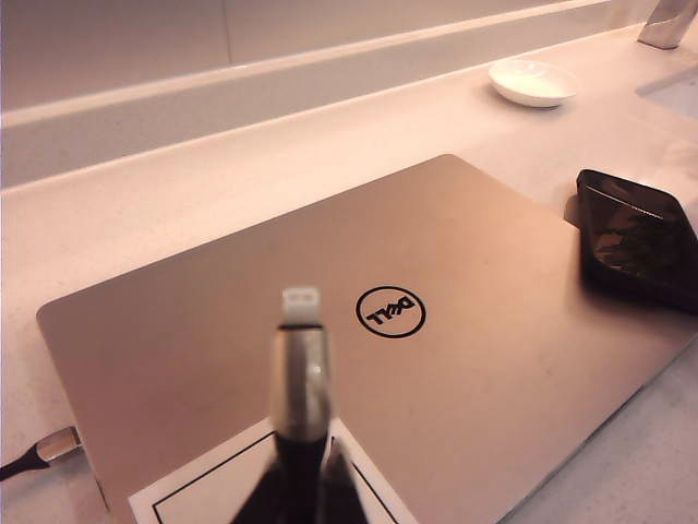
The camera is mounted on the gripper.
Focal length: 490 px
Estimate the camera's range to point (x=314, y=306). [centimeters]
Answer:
28 cm
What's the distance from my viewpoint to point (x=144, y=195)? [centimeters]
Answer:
39 cm
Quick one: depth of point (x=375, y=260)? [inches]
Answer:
12 in
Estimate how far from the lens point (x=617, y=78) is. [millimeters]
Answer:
628 mm
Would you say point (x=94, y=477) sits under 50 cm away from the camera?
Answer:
Yes
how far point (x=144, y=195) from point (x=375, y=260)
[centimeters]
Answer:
20 cm
